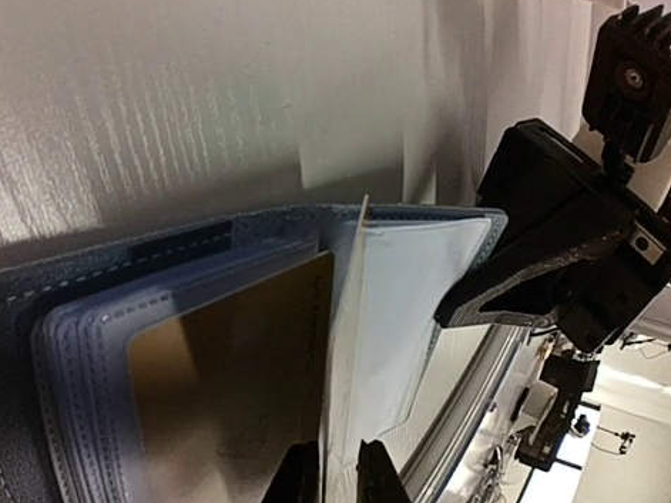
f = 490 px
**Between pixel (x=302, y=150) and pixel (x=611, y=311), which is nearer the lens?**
pixel (x=302, y=150)

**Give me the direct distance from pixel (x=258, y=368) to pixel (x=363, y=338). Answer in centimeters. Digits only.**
3.8

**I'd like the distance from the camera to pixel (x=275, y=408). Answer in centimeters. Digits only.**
12.8

